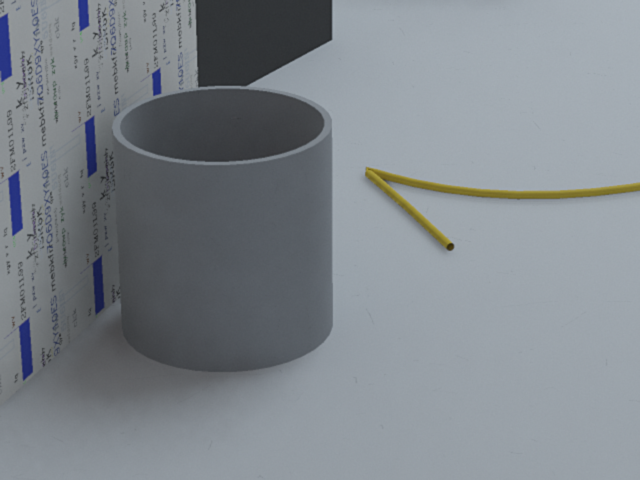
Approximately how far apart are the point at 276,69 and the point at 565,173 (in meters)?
0.204

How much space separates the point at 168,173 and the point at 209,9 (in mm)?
293

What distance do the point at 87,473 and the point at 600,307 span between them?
0.237 meters

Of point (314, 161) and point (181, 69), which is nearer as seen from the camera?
point (314, 161)

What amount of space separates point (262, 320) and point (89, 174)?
0.302 feet

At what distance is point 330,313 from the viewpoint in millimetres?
829

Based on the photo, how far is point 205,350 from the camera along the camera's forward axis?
0.799 m

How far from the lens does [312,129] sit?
2.712 ft

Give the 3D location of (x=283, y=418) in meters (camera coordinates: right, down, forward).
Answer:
(-0.014, 0.066, 0.768)

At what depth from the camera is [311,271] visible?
803mm

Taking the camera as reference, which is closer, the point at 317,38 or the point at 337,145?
the point at 337,145

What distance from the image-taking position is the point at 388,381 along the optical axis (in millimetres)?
794

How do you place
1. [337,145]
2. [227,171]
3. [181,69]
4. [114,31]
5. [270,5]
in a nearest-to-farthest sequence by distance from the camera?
[227,171] < [114,31] < [181,69] < [337,145] < [270,5]

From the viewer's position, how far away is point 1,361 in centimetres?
77.2

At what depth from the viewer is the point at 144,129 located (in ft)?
2.726

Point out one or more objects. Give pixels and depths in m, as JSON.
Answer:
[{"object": "mug", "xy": [224, 227], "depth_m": 0.777}]

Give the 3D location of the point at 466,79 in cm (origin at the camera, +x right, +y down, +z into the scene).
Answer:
(7.8, -8.6, 110.4)

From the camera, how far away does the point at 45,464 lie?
2.423ft
